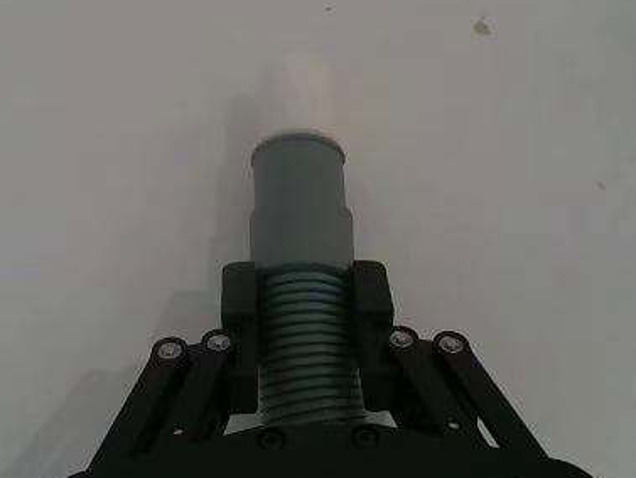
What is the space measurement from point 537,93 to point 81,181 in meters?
0.144

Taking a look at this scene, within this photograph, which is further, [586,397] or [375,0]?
[375,0]

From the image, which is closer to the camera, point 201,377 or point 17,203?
point 201,377

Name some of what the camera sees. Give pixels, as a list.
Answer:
- white spigot [299,93]

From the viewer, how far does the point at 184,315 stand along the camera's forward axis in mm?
182

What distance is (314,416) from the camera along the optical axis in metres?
0.143

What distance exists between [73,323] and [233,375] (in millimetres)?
68

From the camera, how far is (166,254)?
0.190m

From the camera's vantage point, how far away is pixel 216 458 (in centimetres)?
10.3

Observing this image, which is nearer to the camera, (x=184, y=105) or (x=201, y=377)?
(x=201, y=377)

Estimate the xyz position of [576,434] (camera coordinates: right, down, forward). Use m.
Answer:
(0.060, 0.046, 0.161)

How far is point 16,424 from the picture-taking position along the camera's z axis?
17.2 cm

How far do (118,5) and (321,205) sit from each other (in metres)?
0.130

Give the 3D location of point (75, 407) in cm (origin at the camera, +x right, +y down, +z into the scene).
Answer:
(-6.4, 4.5, 17.4)

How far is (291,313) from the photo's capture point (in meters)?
0.152

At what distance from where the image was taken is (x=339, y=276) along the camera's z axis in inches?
6.22

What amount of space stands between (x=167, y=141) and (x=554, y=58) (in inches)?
4.98

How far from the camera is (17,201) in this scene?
202mm
